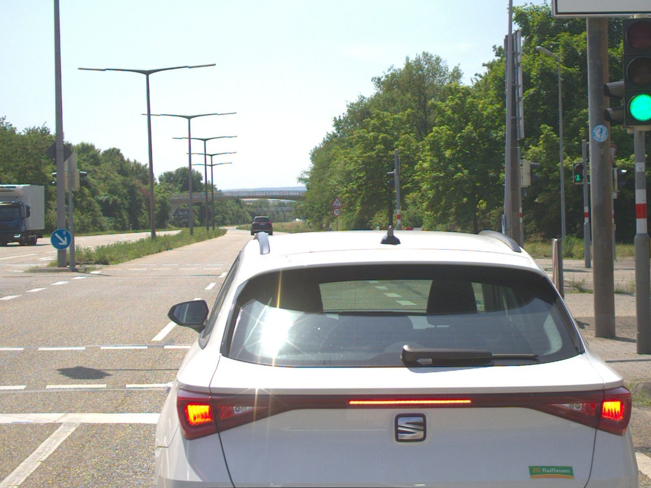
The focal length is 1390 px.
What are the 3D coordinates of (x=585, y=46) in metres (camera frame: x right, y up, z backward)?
(11.33, 8.58, -60.91)

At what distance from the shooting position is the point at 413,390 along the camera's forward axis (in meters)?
4.30

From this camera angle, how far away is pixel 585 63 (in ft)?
199

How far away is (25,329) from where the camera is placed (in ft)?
61.5

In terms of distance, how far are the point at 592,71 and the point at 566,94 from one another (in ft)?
4.84

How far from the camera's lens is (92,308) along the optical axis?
22804mm

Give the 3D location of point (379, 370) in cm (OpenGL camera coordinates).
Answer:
(17, -39, -439)

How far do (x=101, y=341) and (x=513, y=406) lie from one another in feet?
42.6

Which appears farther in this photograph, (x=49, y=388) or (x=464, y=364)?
(x=49, y=388)

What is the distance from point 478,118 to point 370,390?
61.1 m

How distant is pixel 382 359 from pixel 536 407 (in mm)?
494

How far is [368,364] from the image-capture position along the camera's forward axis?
441 cm

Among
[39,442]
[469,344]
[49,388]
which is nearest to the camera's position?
[469,344]

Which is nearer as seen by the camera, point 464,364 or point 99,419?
point 464,364

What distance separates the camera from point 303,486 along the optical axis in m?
4.24

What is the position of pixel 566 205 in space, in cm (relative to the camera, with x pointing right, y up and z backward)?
(1028, 163, -5967)

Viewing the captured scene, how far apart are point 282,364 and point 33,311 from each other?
18.1 metres

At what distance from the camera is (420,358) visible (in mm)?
4426

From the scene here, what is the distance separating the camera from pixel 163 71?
2735 inches

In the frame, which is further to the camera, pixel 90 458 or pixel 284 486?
pixel 90 458

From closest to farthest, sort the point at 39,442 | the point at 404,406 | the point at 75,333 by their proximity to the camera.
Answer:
the point at 404,406 < the point at 39,442 < the point at 75,333

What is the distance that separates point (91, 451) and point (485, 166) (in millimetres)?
55454

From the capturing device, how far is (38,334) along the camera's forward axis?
17.8 m
